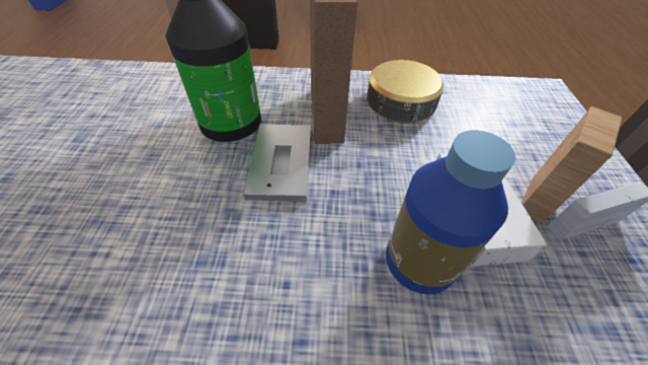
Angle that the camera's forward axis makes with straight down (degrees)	40
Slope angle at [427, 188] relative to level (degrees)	58
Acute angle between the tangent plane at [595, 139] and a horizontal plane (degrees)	0
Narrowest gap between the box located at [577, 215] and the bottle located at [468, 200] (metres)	0.092
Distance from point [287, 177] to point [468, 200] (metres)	0.170
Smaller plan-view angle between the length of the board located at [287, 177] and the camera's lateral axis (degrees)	89
